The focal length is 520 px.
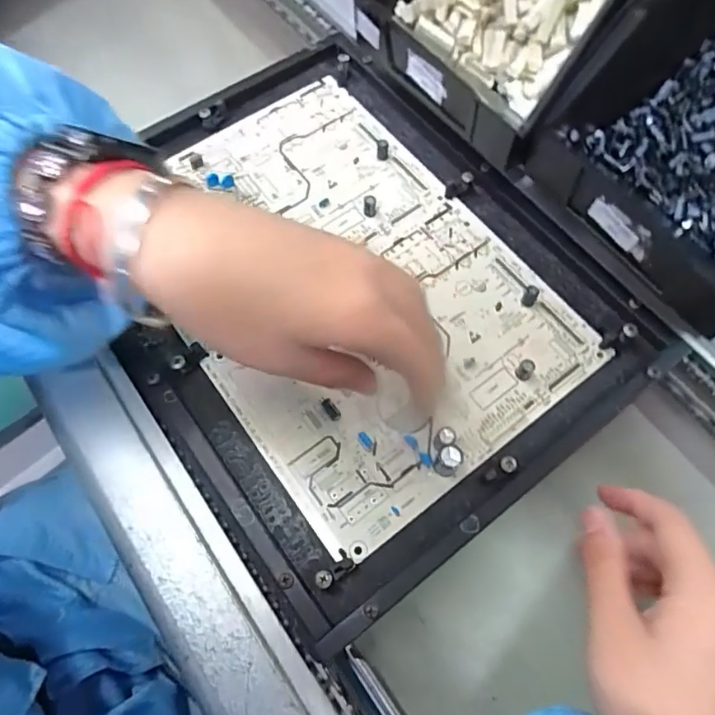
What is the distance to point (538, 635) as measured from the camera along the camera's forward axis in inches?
13.18

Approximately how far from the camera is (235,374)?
30.0 cm

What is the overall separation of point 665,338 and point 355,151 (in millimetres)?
235

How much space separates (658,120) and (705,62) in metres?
0.04

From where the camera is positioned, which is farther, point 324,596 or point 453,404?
point 453,404

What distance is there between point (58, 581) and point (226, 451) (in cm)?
20.9

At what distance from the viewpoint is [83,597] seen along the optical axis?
0.38 m

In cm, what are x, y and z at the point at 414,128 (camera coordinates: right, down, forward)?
(4.1, -16.5, 37.5)

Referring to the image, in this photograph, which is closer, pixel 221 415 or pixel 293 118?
pixel 221 415

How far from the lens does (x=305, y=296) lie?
18.0 centimetres

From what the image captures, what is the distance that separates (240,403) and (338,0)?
34.7 centimetres

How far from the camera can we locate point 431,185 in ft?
1.17

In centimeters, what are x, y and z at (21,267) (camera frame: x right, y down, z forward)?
(-12.0, -3.2, 18.6)

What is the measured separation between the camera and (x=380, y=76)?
0.39 metres

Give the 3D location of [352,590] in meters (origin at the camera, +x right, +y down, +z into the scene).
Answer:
(-0.003, 0.114, 0.255)

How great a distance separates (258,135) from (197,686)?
337 millimetres

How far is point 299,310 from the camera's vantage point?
18.2 centimetres

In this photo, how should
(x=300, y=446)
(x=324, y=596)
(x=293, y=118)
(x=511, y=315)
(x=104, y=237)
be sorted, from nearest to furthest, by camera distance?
(x=104, y=237) < (x=324, y=596) < (x=300, y=446) < (x=511, y=315) < (x=293, y=118)

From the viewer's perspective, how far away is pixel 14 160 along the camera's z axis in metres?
0.17

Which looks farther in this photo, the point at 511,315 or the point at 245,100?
the point at 245,100

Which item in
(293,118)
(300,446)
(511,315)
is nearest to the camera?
(300,446)

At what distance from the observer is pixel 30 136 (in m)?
0.18

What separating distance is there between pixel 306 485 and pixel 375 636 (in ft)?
0.47
